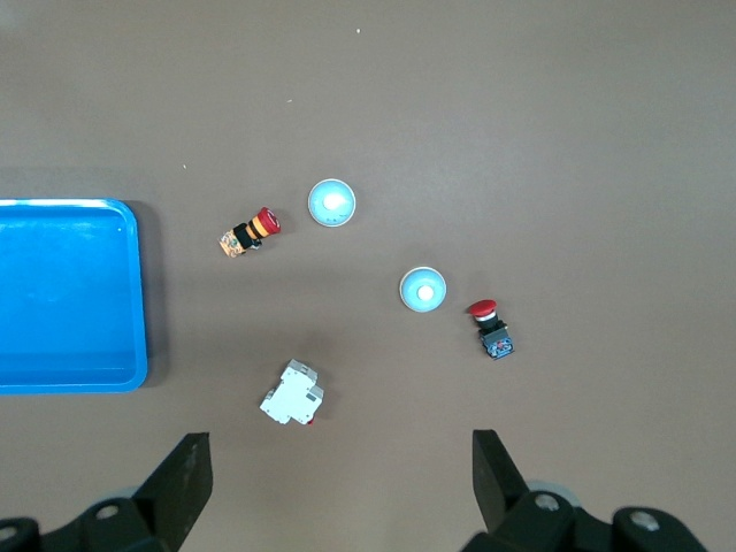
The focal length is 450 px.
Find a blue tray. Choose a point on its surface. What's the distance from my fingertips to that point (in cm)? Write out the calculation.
Where the fingertips would meet: pixel (341, 439), depth ≈ 16.4 cm
Blue tray: pixel (73, 330), depth ≈ 62.9 cm
Ahead = object depth - fingertip depth = 62.9 - 16.4 = 46.5 cm
Right of the fingertips ≈ -41.4 cm
Down from the fingertips ≈ 1.6 cm
Total distance = sqrt(ahead^2 + right^2 + down^2) = sqrt(46.5^2 + (-41.4)^2 + 1.6^2) = 62.3 cm
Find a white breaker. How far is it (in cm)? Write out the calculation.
Location: (294, 399)
Edges: (279, 422), (313, 371)
Size in pixels = sqrt((313 - 279)^2 + (422 - 371)^2) = 61 px
Real size ≈ 8.2 cm
Depth = focal length * real size / size in pixels = 450 * 8.2 / 61 = 60.5 cm
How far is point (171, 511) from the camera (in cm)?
12.0
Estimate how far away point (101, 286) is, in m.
0.620
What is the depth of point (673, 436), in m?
0.666
